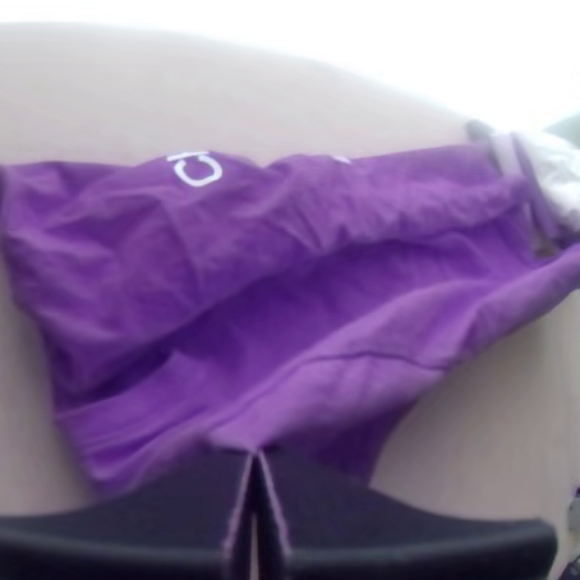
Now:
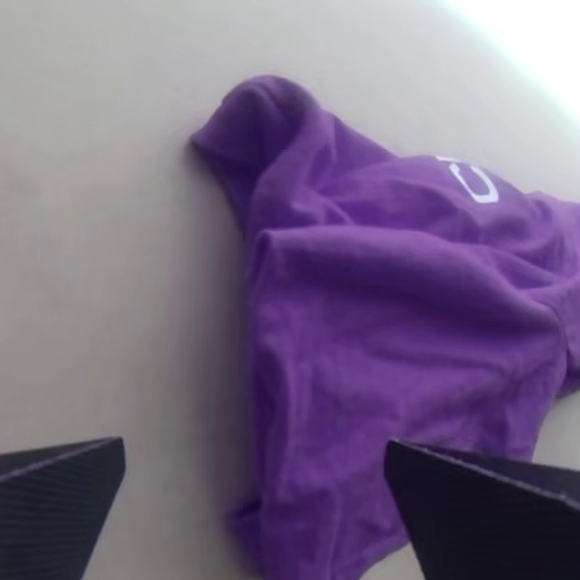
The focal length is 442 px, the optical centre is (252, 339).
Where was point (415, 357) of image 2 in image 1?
[113, 281]
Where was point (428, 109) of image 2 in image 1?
[157, 123]
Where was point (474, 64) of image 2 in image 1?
[214, 74]
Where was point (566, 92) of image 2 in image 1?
[355, 64]
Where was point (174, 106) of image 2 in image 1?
out of view
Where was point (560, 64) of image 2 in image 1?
[346, 43]
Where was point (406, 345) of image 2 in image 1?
[103, 274]
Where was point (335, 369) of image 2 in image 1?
[46, 298]
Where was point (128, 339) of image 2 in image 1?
out of view
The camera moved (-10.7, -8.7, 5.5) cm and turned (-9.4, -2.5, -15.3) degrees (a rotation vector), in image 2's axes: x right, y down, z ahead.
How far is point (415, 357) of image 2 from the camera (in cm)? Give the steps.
Same point in image 1: (113, 281)
Lens distortion: too large to triangulate
Estimated depth: about 15.5 cm
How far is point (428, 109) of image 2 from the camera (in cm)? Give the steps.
Same point in image 1: (157, 123)
Lens distortion: too large to triangulate
Estimated depth: about 21.1 cm
